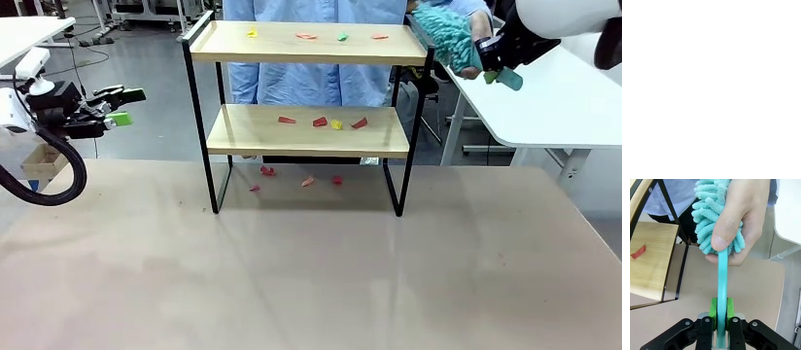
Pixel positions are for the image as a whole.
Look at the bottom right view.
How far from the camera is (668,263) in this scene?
0.966ft

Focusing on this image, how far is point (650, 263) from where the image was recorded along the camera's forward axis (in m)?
0.291

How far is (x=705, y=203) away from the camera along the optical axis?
13.4 centimetres

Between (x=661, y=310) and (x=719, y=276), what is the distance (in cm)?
39.0

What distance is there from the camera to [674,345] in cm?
8.0

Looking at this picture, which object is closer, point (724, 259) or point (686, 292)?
point (724, 259)

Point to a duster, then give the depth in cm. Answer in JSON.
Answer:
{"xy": [706, 200], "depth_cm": 12.2}

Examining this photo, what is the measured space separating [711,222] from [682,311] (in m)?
0.373

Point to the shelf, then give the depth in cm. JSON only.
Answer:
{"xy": [646, 275], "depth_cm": 28.5}

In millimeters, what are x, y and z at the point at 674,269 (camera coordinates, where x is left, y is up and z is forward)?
(150, -17, 453)

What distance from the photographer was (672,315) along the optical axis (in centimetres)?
42.1

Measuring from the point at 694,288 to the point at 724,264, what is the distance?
33.9 centimetres

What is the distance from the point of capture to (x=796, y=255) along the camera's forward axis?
1.457 m

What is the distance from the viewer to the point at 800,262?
144.4 cm

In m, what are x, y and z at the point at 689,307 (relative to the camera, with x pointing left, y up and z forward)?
(0.093, -0.151, 0.430)

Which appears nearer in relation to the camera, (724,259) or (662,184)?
(724,259)

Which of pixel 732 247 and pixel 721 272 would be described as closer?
pixel 721 272

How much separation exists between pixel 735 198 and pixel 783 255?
952 mm

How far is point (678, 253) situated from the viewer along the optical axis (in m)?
0.465
